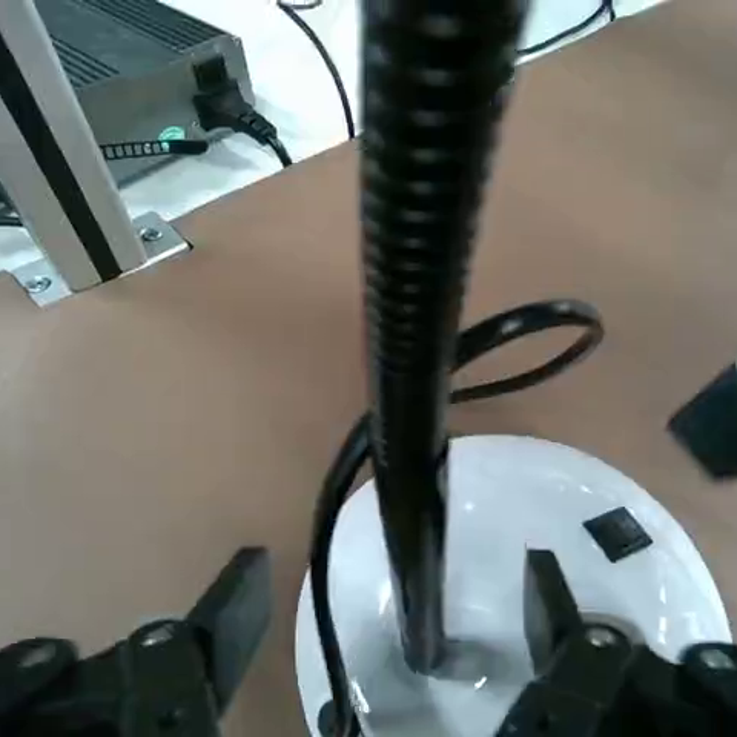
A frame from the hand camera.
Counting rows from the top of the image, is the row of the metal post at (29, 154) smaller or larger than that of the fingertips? smaller
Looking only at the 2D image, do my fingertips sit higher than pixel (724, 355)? no
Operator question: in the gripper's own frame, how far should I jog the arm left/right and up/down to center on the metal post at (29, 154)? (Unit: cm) 16.5 to the left, then 13.3 up
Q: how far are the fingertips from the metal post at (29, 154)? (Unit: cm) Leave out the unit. 23.9
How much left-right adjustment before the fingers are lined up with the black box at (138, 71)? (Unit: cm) 17.7 to the left
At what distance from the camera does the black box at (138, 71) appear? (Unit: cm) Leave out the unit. 36.7
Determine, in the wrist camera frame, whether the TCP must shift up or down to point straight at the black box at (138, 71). up
